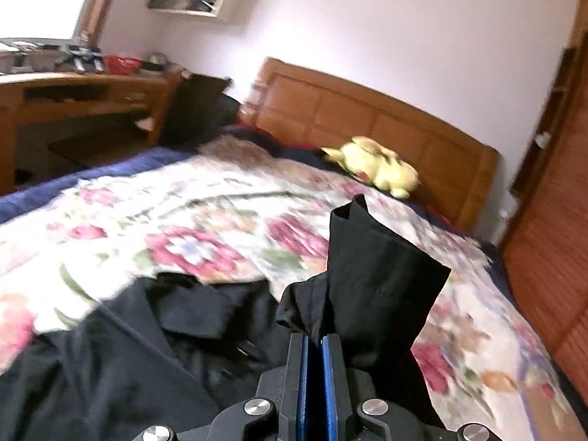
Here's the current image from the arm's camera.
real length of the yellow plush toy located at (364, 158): 39 centimeters
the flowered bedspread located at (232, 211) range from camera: 81 centimeters
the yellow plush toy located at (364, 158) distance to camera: 144 centimeters
